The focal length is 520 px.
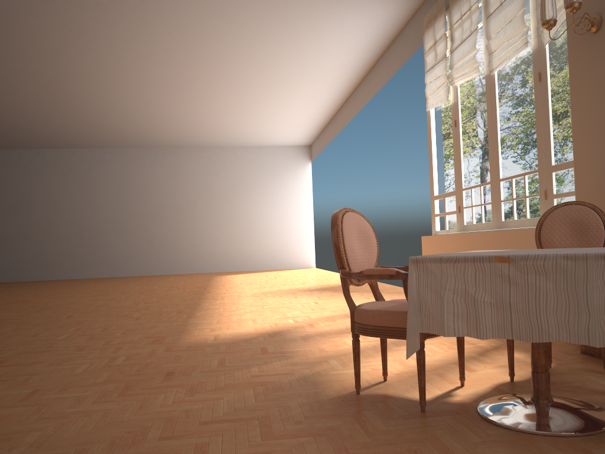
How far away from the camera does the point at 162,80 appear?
32.9 feet

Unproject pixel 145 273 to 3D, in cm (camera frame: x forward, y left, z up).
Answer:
(1629, 488, -124)

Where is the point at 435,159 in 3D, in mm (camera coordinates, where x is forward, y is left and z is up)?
(6715, -1708, 941)

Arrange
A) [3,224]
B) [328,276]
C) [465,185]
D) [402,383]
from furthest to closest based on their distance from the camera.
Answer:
1. [3,224]
2. [328,276]
3. [465,185]
4. [402,383]

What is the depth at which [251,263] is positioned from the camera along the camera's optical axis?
1675cm

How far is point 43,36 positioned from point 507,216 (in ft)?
23.0

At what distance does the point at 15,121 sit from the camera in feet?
41.3

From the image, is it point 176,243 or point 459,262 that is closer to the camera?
point 459,262

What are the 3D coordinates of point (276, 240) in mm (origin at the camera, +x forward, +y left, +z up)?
(16883, 847, -242)

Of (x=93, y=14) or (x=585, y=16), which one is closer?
(x=585, y=16)

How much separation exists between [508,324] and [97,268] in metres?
15.9

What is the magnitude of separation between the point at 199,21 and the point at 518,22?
460 cm

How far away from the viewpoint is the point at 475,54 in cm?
539

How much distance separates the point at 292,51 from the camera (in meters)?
8.80

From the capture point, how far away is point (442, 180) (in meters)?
6.54

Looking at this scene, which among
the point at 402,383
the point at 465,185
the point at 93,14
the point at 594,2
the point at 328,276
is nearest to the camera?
the point at 402,383

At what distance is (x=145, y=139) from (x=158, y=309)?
379 inches

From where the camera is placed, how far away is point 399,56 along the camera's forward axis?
8232 mm

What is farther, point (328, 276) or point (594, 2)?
point (328, 276)

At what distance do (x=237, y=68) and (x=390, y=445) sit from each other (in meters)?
8.64

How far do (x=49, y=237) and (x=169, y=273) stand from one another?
3714mm

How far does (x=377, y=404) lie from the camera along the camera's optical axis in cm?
240

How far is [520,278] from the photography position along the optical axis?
1860 millimetres
